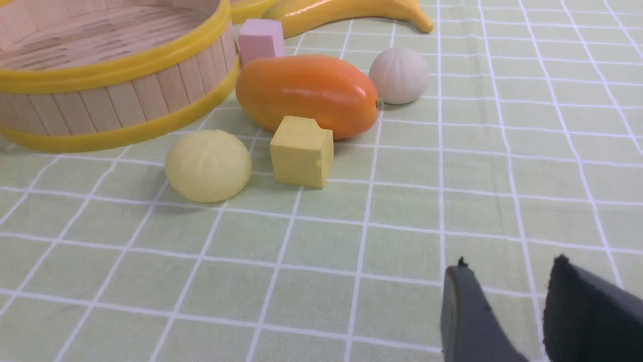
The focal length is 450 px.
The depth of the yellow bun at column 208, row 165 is 0.288 m.
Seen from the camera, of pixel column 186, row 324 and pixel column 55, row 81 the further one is pixel column 55, row 81.
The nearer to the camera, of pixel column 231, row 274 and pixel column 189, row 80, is pixel column 231, row 274.
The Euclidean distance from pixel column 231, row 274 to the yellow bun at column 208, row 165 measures 0.072 m.
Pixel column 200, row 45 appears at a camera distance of 0.352 m.
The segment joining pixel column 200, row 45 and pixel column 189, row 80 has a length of 0.028 m.
